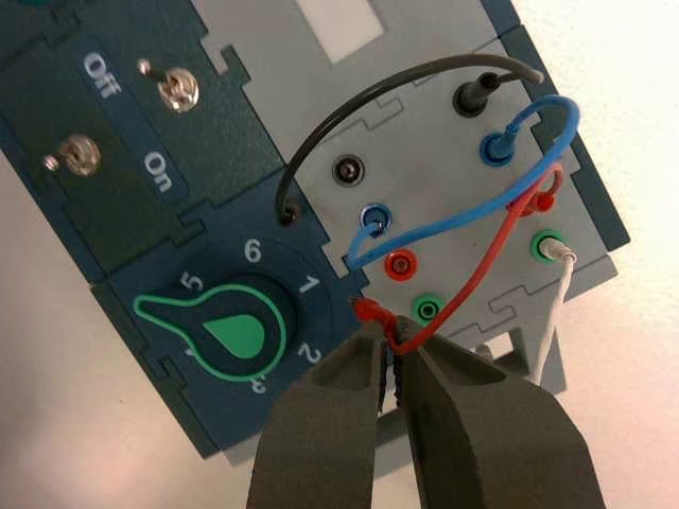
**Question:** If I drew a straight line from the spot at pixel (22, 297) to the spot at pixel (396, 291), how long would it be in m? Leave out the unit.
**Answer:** 0.270

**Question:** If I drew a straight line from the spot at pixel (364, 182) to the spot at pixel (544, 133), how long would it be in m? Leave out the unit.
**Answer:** 0.076

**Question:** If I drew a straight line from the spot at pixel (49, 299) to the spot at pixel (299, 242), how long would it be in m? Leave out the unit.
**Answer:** 0.217

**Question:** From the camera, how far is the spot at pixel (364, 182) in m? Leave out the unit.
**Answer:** 0.190

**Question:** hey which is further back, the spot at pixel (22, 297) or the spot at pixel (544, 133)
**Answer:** spot at pixel (22, 297)

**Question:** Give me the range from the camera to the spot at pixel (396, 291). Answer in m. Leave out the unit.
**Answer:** 0.197

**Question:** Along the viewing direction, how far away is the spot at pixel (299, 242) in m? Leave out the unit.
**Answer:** 0.198

